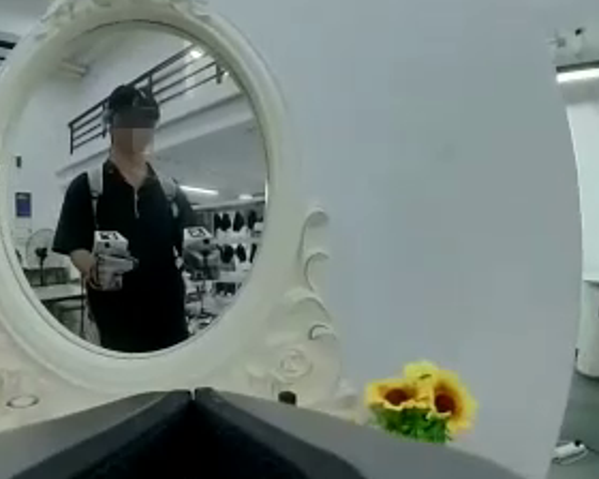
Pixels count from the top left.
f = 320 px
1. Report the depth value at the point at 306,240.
Approximately 48.4 cm.
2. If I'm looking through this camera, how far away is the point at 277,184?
Approximately 47.6 cm.
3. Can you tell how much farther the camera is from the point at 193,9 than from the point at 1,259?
Approximately 7.8 cm.
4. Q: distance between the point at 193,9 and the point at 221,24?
Approximately 5.4 cm.
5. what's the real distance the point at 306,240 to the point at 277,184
Approximately 9.2 cm.
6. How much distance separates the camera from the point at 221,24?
Approximately 45.0 cm.
